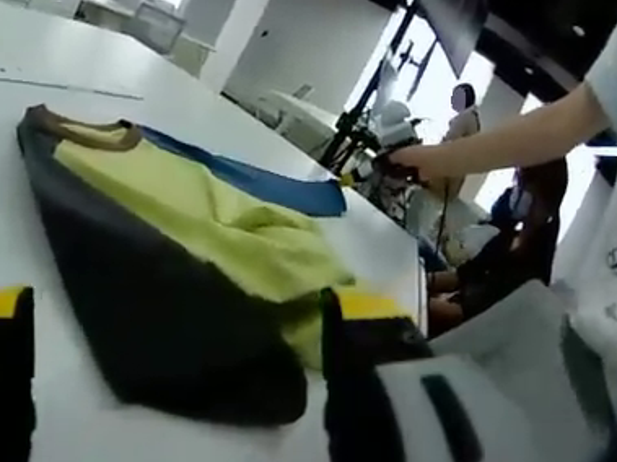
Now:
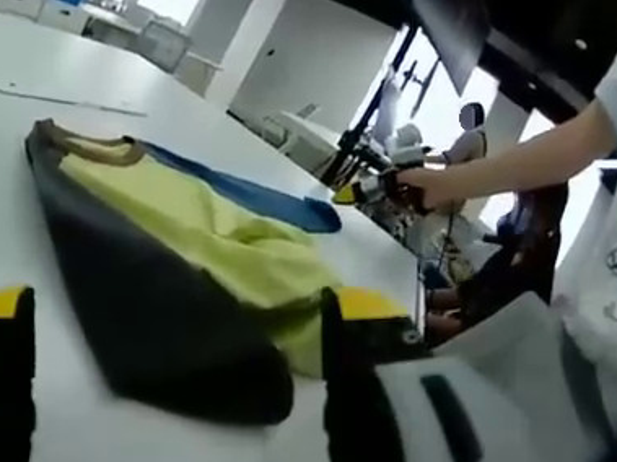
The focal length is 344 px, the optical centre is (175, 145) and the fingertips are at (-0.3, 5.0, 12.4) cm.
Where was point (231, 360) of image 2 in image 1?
[240, 359]
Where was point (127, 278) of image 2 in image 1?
[127, 275]
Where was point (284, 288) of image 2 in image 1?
[293, 280]
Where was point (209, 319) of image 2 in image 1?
[216, 315]
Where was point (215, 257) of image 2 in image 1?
[220, 248]
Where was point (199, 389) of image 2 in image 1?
[207, 391]
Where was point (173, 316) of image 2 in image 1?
[177, 314]
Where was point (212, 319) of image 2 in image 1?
[219, 315]
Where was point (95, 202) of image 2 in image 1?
[91, 192]
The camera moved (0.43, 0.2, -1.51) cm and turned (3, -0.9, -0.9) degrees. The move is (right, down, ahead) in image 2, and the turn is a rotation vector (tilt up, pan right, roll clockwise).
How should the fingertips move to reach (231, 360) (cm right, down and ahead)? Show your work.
Match in image 1: (240, 359)
Lens distortion: significant, but it mostly cancels in the depth
With the camera's turn undone = (240, 359) rotated by (-3, 0.9, 0.9) degrees = (244, 387)
Shift in y = 387 - 360 = 27 px
Pixels from centre = 387 - 145 = 242 px
Depth = (focal length · move down - pixels from centre · move ahead) / shift = (344 · 0.2 - 242 · (-1.51)) / 27 = (68.8 - (-365.42)) / 27 = 434.22 / 27 = 16.1 cm
Right of the camera ≈ 3.2 cm
Down from the camera ≈ 11.9 cm
Offset = (right, down, depth) - fingertips = (3.2, 11.9, 16.1) - (-0.3, 5.0, 12.4) = (3.5, 6.9, 3.7) cm
Would the fingertips close on that exact spot? no
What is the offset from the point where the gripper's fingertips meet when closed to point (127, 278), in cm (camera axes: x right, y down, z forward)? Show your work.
Match in image 1: (127, 275)
Lens distortion: too large to triangulate
Depth by eye ≈ 20.4 cm
Right of the camera ≈ -3.0 cm
Down from the camera ≈ 8.5 cm
Offset = (right, down, depth) - fingertips = (-3.0, 8.5, 20.4) - (-0.3, 5.0, 12.4) = (-2.7, 3.5, 8.0) cm
Would the fingertips close on that exact spot? no
